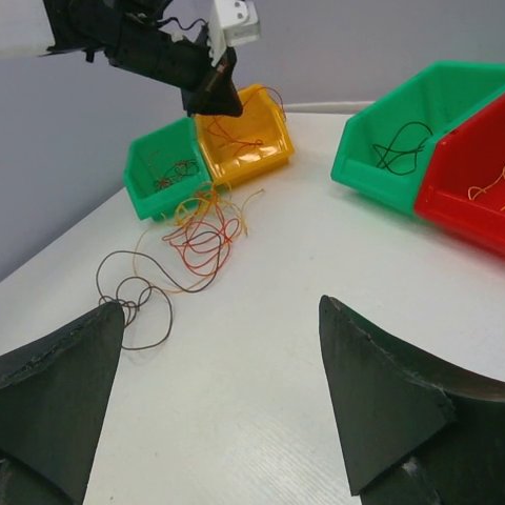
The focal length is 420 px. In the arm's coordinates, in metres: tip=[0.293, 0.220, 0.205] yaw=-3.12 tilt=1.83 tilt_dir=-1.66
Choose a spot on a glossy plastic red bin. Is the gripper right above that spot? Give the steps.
Glossy plastic red bin: at (471, 155)
Where the gripper would land: below the picture
Offset right in the picture ≈ 0.192 m
Offset up in the picture ≈ 0.249 m
Picture right, in the arm's axes = (cos(yaw), sin(yaw)) = (cos(-3.12), sin(-3.12)) = (-1.000, -0.022)
Picture up, in the arm's axes = (-sin(yaw), cos(yaw)) = (0.022, -1.000)
Move = offset right · picture right + offset up · picture up = 0.192 · (-1.000, -0.022) + 0.249 · (0.022, -1.000) = (-0.187, -0.253) m
New position = tip + move = (0.293, 0.220) + (-0.187, -0.253) = (0.106, -0.033) m
Distance to move = √((-0.187)² + (-0.253)²) = 0.315 m
Lined up (within 0.02 m)? 0.315 ≥ 0.02, so no
